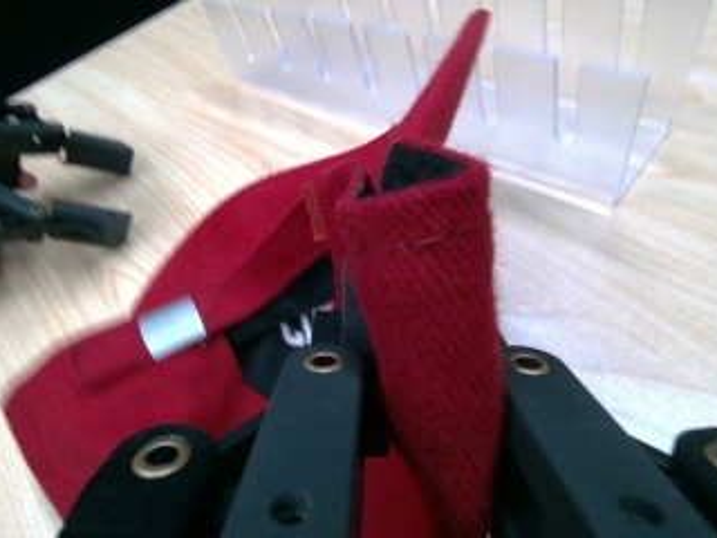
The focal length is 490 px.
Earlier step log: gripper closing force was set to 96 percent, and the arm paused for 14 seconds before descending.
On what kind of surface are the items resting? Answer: A light wood-grain surface
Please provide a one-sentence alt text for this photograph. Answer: A black robotic gripper holds part of a red fabric item above a table.
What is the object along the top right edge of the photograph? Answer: A clear plastic rack with slots
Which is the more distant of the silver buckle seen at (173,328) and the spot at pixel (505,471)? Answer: the silver buckle seen at (173,328)
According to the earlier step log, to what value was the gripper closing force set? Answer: 96 percent
